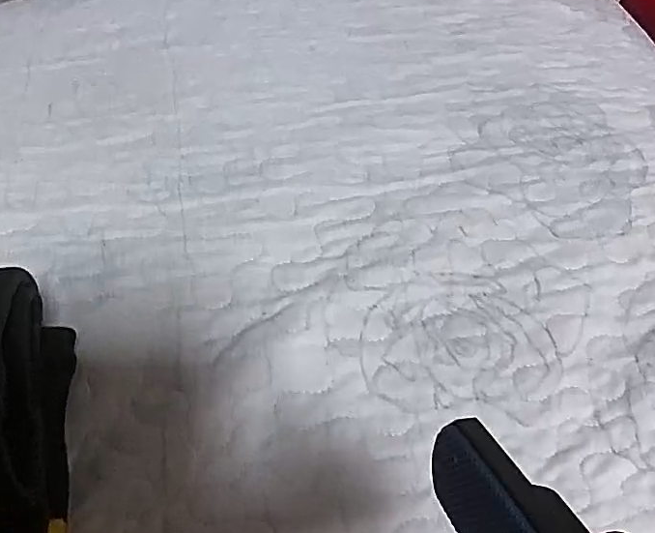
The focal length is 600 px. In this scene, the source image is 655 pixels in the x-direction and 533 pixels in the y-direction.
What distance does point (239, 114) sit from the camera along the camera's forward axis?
31.1 cm

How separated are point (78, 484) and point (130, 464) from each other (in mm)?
21

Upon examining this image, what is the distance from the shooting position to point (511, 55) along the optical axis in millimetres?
354

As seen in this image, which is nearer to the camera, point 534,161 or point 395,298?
point 395,298

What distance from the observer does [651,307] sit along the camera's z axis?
249 mm

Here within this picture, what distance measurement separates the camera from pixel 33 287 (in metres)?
0.193

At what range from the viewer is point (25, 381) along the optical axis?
17.1 centimetres

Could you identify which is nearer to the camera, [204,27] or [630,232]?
[630,232]

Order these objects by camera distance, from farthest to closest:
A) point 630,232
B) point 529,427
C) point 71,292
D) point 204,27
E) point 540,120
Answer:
point 204,27 > point 540,120 > point 630,232 > point 71,292 > point 529,427

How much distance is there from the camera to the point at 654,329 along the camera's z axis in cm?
24.1

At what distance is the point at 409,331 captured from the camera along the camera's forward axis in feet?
0.785

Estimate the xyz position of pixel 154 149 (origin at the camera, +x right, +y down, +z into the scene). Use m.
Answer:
(-0.087, -0.060, 0.292)

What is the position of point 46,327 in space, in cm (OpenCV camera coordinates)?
(-10.7, 2.4, 21.3)

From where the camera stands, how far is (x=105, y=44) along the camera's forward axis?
1.150ft

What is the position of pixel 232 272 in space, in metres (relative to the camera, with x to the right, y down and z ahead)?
(-0.040, 0.002, 0.251)

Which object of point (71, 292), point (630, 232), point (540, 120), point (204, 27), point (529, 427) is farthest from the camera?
point (204, 27)

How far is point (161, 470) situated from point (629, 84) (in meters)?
0.354

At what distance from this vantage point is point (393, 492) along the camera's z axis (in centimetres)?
20.2

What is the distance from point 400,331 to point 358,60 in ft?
0.597

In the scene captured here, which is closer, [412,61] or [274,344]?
[274,344]

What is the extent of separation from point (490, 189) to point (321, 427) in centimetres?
14.3

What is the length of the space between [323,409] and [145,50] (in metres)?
0.252

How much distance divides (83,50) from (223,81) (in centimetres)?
10.4
